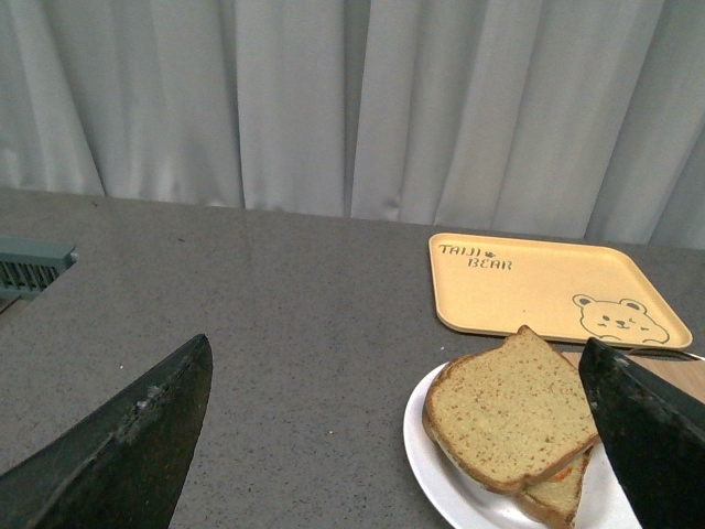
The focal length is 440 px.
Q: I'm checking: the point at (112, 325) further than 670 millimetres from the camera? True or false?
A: False
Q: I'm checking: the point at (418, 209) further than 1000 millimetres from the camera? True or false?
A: False
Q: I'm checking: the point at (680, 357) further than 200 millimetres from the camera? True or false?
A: True
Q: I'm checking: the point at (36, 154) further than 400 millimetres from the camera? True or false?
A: True
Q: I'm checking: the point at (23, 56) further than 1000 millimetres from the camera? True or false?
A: False
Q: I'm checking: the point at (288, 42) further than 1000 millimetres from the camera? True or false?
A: False
